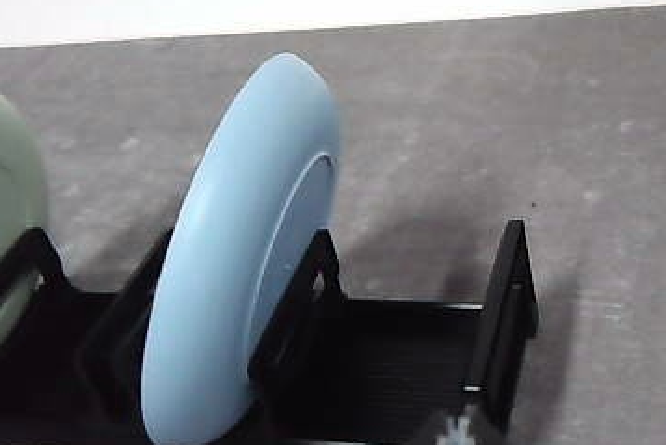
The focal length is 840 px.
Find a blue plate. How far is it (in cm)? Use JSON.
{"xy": [263, 188], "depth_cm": 33.7}
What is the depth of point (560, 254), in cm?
53.0
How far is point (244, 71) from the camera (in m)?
0.791
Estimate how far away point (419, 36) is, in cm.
79.1
